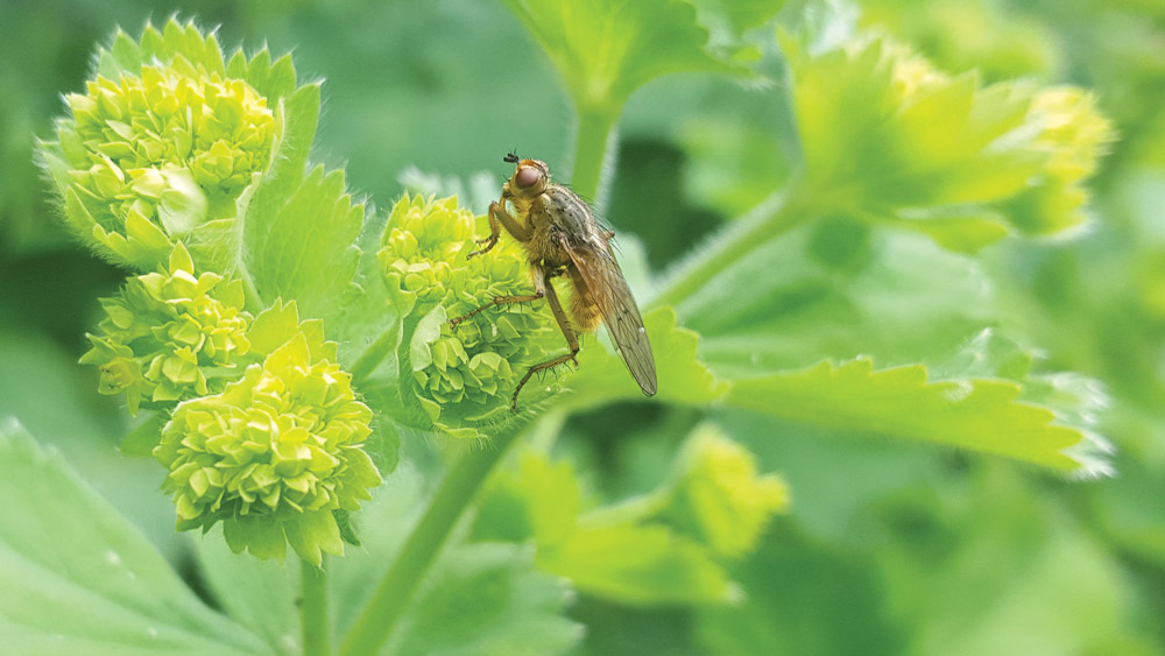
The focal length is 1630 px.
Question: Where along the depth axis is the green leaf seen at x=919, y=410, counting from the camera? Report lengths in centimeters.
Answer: 5.8

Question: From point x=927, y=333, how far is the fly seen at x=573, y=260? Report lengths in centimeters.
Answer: 1.5

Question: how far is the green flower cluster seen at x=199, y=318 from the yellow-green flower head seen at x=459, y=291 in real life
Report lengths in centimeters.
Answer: 0.8

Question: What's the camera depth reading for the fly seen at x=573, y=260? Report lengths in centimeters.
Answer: 6.3

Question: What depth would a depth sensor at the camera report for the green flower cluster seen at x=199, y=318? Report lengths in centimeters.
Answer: 5.0

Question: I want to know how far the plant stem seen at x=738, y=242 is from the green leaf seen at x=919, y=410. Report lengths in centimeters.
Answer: 1.3

